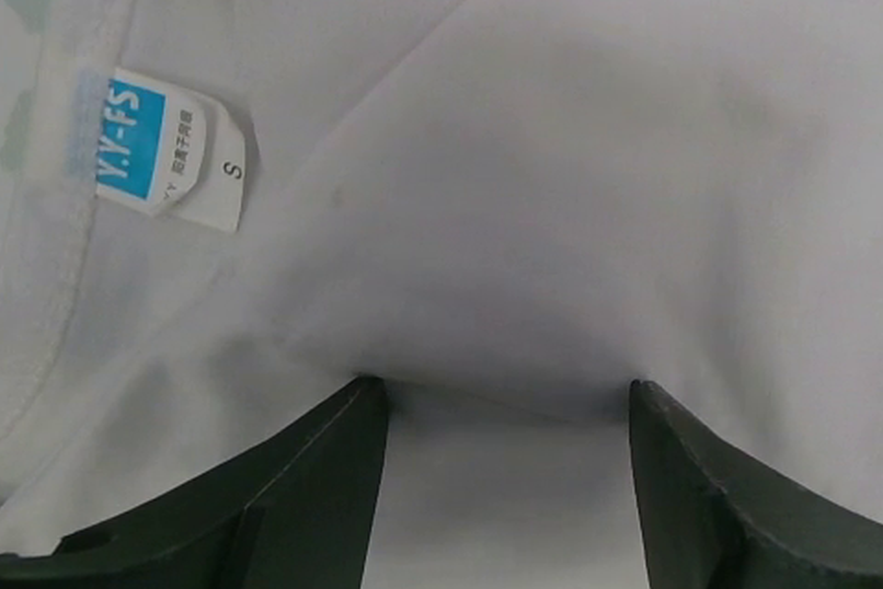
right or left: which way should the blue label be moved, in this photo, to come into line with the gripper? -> Right
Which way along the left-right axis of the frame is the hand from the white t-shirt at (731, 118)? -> Left
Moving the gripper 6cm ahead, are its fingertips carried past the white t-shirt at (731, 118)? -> Yep
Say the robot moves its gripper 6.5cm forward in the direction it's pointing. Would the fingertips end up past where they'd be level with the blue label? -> Yep
